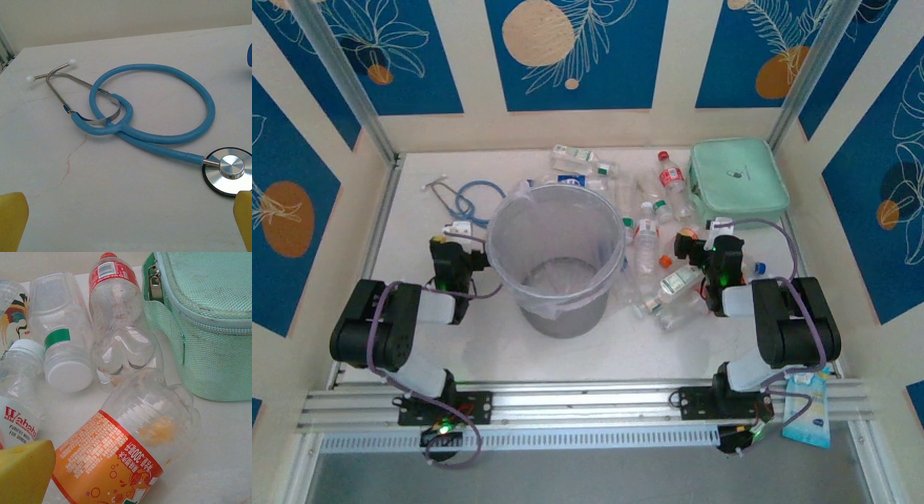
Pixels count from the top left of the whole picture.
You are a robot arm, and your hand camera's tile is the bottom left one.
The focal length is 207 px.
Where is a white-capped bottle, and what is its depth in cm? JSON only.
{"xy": [64, 351], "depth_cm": 18.0}
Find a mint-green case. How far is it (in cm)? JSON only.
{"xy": [238, 331], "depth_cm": 12.1}
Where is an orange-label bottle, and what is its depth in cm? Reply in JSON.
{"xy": [128, 451], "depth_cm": 11.1}
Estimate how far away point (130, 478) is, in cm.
11.0
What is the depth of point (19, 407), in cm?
15.1
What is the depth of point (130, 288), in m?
0.229
